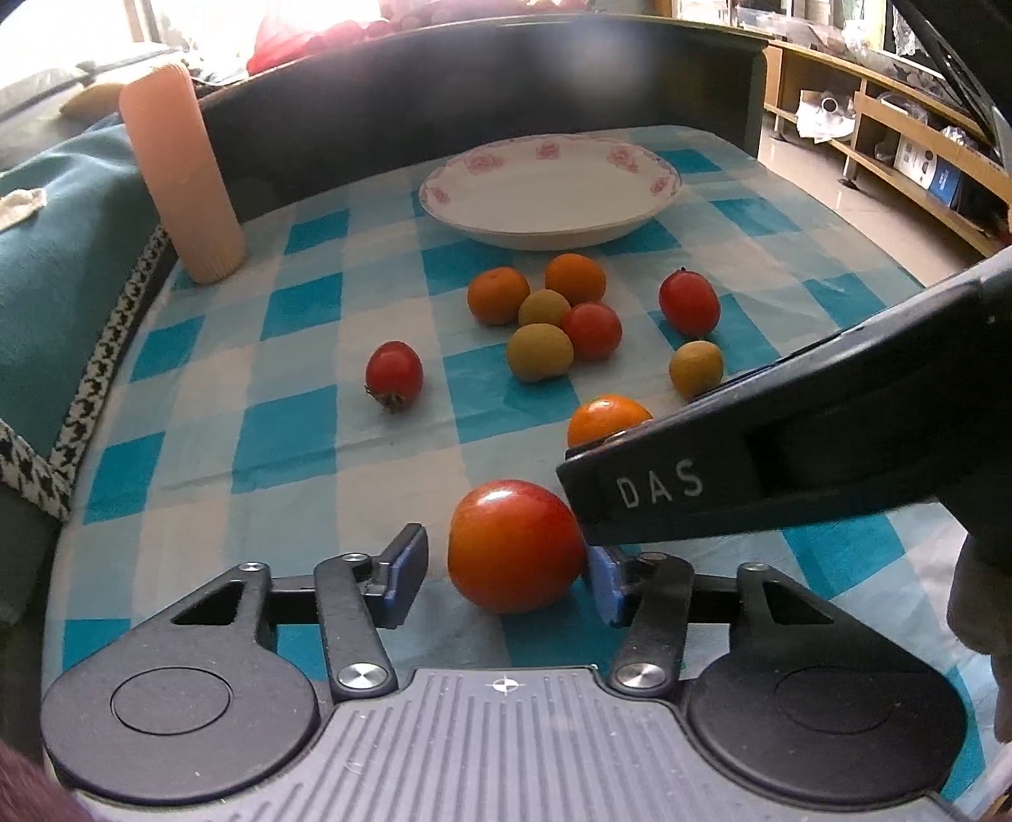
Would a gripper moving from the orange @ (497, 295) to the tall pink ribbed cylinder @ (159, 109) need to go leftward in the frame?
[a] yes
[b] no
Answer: a
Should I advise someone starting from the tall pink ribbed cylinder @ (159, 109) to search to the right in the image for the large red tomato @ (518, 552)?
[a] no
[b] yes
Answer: b
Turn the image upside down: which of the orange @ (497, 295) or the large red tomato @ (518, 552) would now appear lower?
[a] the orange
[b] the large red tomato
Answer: a
